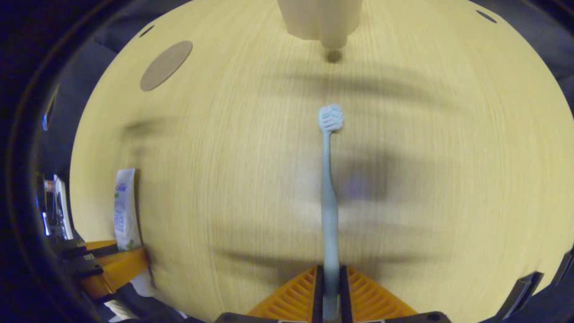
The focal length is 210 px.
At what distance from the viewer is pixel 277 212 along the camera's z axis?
0.432ft

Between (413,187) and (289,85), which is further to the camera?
(289,85)

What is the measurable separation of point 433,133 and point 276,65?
0.461 feet

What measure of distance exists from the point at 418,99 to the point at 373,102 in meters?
0.038

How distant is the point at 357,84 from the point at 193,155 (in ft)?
0.469

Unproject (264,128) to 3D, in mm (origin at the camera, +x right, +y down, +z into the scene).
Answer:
(-17, -27, 144)

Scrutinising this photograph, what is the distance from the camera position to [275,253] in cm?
12.7

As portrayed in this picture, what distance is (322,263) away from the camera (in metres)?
0.120

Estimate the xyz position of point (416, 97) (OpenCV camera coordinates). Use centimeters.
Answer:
(9.6, -6.0, 12.5)

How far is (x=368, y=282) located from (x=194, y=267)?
0.142m

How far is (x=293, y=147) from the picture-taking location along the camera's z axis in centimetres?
13.7

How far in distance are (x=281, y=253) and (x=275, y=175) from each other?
6.2 centimetres

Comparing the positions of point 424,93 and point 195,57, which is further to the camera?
point 195,57

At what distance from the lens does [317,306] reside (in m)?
0.076

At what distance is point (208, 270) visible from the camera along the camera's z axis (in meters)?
0.136

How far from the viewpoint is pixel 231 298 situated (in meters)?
0.129

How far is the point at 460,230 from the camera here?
0.099 meters

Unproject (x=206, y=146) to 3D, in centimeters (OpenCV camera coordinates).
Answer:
(-6.5, -1.5, 15.2)

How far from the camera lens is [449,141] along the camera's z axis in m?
0.113

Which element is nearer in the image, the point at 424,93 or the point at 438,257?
the point at 438,257

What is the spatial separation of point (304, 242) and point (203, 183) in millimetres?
92
